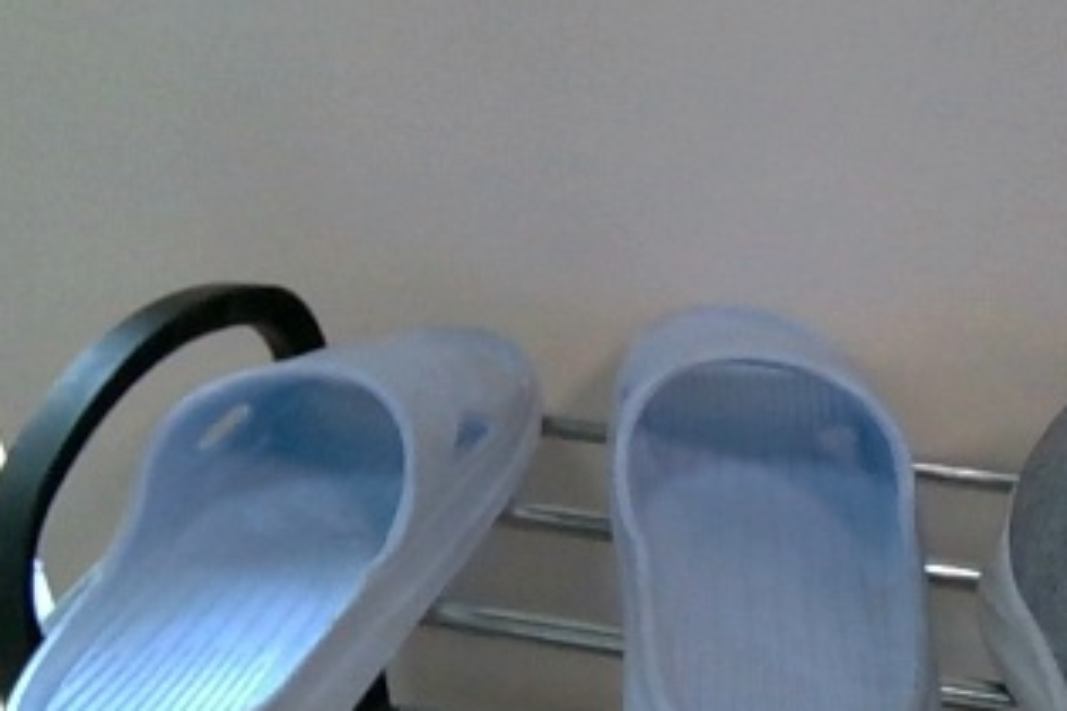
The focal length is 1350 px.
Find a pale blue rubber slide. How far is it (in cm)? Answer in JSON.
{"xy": [777, 631], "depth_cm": 37.3}
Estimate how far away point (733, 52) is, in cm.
45.9
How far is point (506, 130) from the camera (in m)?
0.491
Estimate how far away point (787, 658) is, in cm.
36.2
